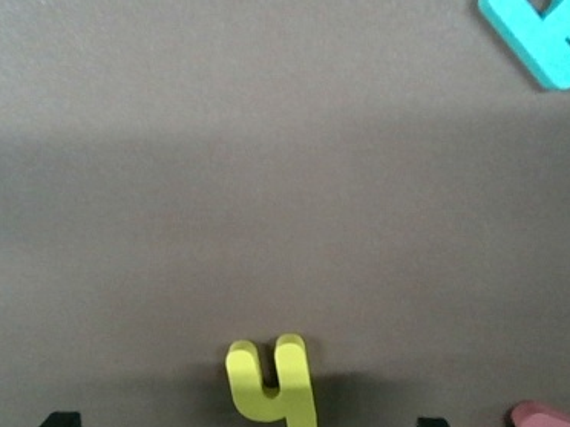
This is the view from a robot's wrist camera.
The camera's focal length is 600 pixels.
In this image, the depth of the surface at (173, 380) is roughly 0.183m.
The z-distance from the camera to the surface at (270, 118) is 0.165m.
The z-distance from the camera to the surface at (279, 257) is 0.174m.
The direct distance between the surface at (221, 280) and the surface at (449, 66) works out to 0.088m.
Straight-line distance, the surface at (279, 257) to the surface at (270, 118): 0.040m.
